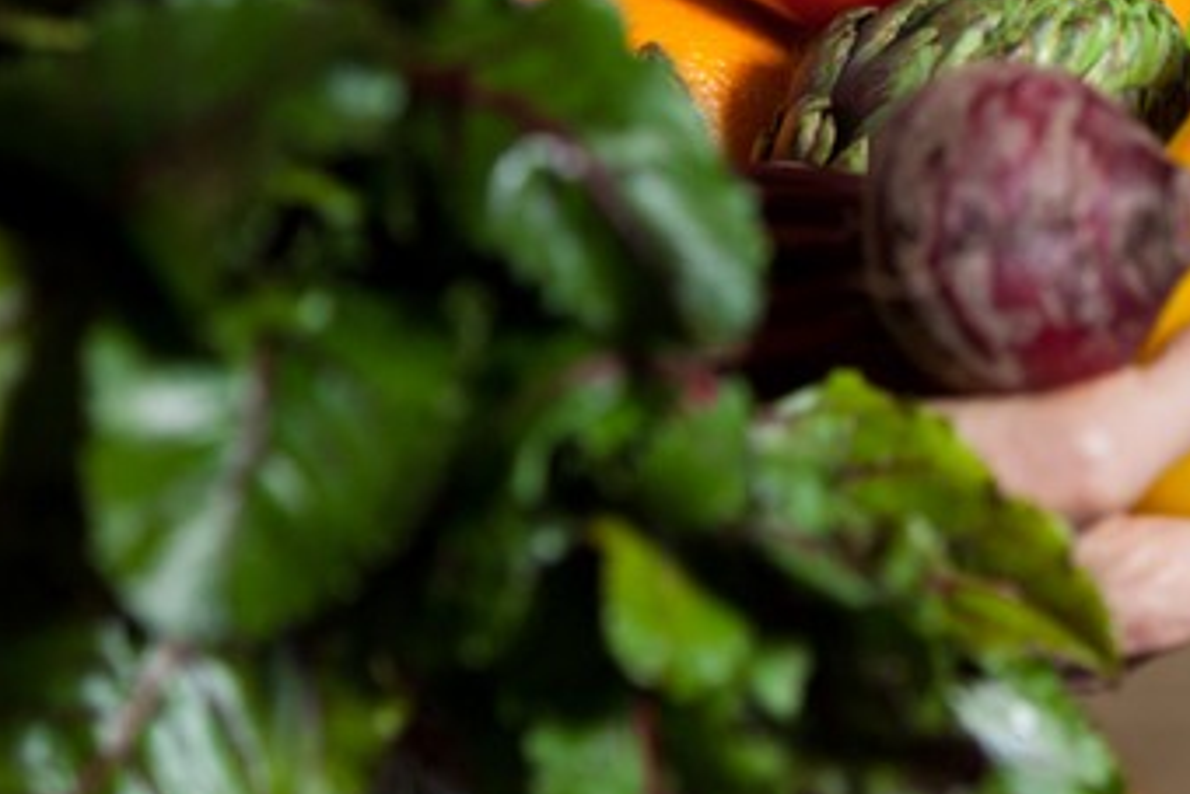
### How far off is the artichoke from whoever took this picture?
Approx. 38.0 in.

